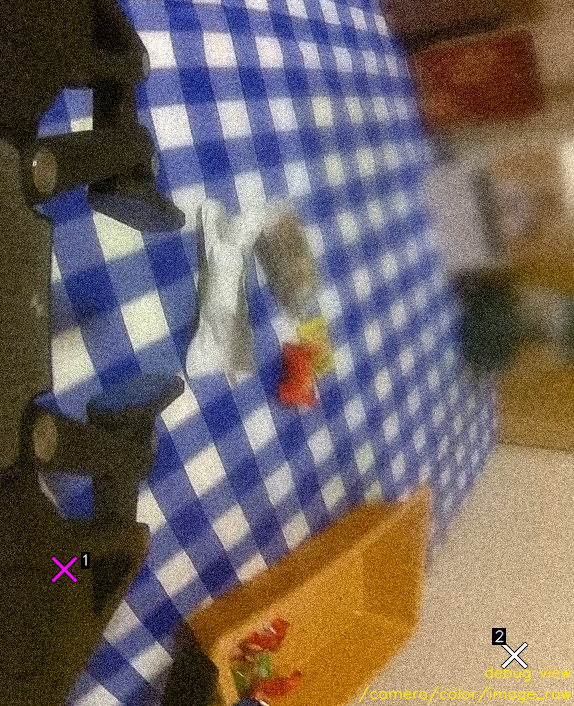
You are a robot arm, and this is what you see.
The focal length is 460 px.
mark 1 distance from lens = 6.1 centimetres.
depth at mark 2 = 42.7 centimetres.
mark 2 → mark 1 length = 60.0 centimetres.
